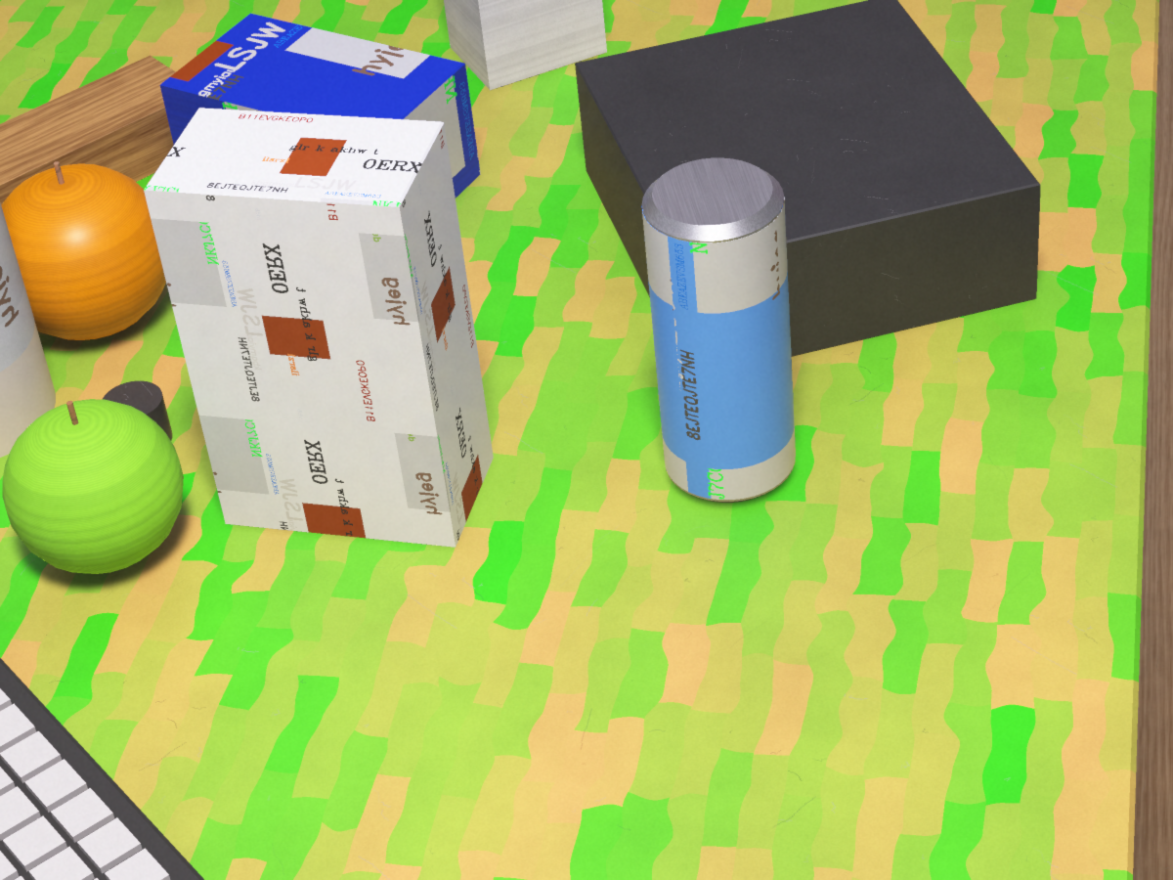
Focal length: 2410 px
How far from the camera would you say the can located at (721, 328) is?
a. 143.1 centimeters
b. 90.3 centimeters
b.
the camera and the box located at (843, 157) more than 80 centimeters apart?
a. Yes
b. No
a.
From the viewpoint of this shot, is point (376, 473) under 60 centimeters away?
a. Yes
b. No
b.
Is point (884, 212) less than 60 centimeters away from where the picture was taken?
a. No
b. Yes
a.
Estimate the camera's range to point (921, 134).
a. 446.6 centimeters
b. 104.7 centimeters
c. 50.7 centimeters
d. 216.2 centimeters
b.
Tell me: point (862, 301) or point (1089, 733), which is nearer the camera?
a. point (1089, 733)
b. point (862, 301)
a.
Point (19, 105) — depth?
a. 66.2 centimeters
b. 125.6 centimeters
b.
